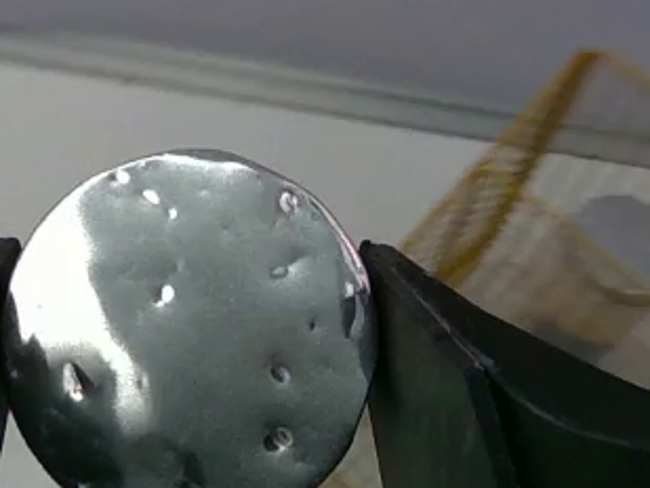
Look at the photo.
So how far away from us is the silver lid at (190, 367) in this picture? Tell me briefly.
I'd say 4.6 in.
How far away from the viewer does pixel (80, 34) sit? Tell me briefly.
Maybe 27.9 in.
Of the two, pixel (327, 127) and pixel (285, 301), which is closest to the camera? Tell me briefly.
That would be pixel (285, 301).
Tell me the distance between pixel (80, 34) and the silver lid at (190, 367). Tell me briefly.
Straight line: 25.8 in.
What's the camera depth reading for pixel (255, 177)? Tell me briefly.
Roughly 5.0 in.
